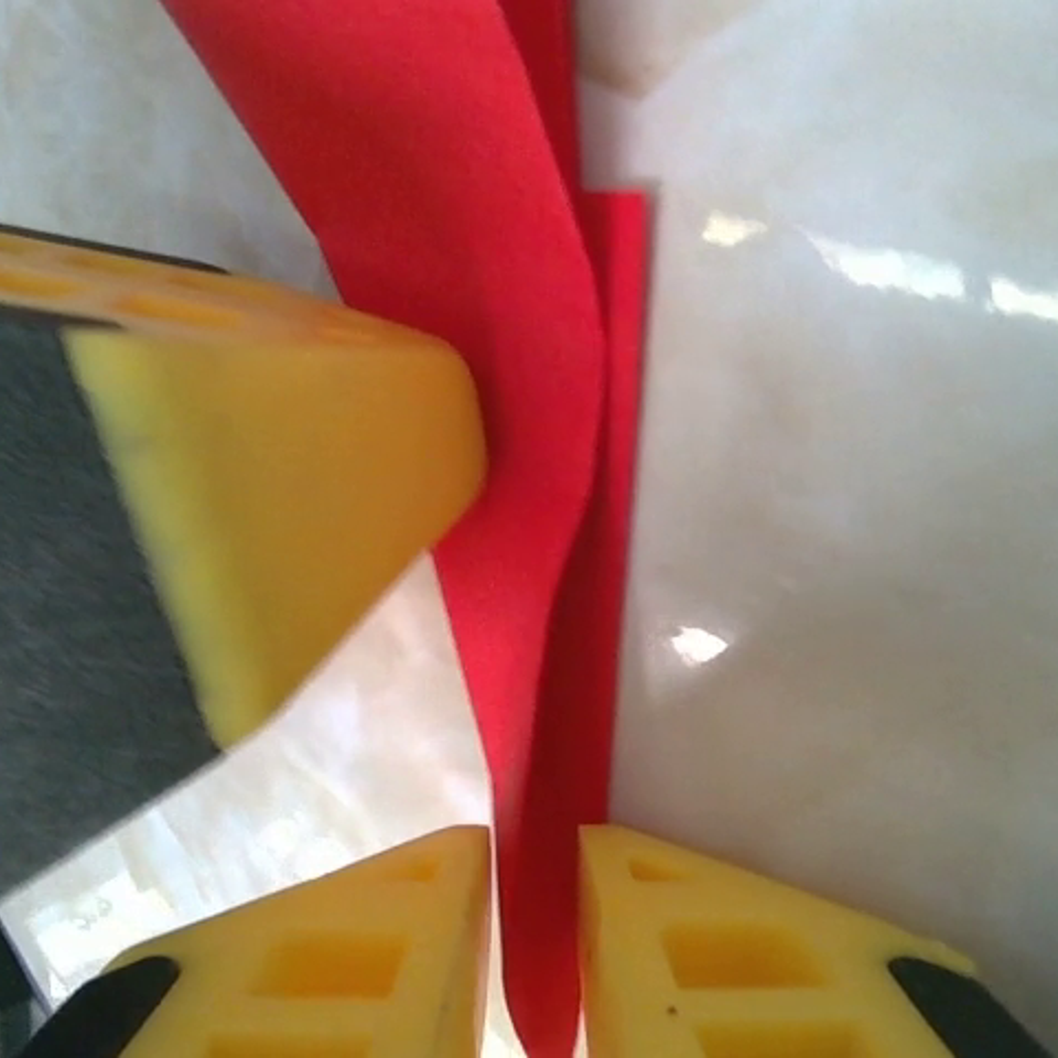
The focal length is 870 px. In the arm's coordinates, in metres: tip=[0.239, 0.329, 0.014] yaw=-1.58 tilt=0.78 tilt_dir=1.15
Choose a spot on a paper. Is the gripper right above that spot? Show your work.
Paper: pixel (532, 554)
Going straight down, the gripper lands at: (538, 865)
Gap right in the picture ≈ 0.001 m
Gap up in the picture ≈ 0.035 m
Picture right, in the arm's axes = (cos(yaw), sin(yaw)) = (cos(-1.58), sin(-1.58)) = (-0.009, -1.000)
Picture up, in the arm's axes = (-sin(yaw), cos(yaw)) = (1.000, -0.009)
Move = gap right · picture right + gap up · picture up = 0.001 · (-0.009, -1.000) + 0.035 · (1.000, -0.009) = (0.035, -0.001) m
Goal = tip + move = (0.239, 0.329) + (0.035, -0.001) = (0.274, 0.328) m
Length of the move = √(0.035² + (-0.001)²) = 0.035 m
Lined up (within 0.02 m)? 0.035 ≥ 0.02, so no
